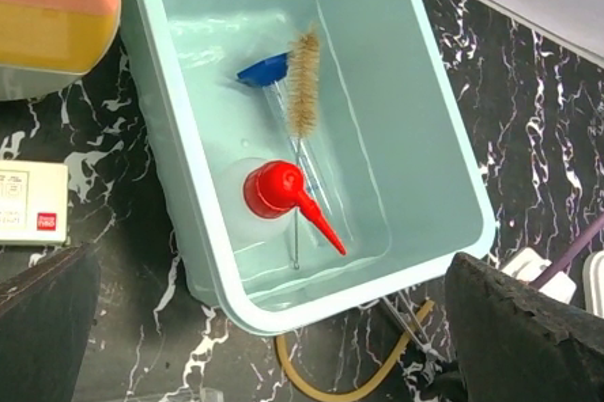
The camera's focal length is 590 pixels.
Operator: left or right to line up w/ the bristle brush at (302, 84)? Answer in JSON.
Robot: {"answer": "right"}
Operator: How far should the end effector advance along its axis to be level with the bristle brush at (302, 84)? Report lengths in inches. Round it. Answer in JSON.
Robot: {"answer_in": 12}
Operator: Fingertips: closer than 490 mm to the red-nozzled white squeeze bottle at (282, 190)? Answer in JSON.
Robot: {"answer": true}
